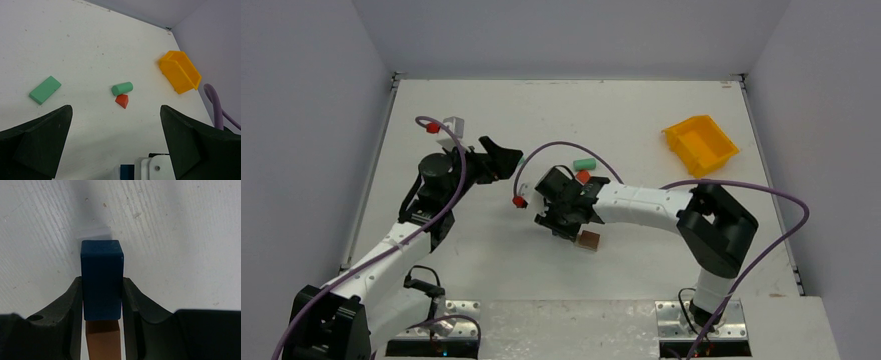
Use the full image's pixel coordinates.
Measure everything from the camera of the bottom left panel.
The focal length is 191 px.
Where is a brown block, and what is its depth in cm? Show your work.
Location: (102, 347)
Edges: (87, 344), (120, 342)
Span in the image = sqrt((120 - 87)^2 + (344 - 342)^2) = 33 px
Actual span: about 2.8 cm
Distance from the camera = focal length * actual span / span in the image = 191 * 2.8 / 33 = 16.2 cm
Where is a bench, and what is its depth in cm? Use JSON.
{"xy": [20, 207], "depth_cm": 15.2}
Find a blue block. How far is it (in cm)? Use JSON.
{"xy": [101, 275], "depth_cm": 13.3}
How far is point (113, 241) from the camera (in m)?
0.161
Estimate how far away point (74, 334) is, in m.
0.076
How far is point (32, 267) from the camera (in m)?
0.175
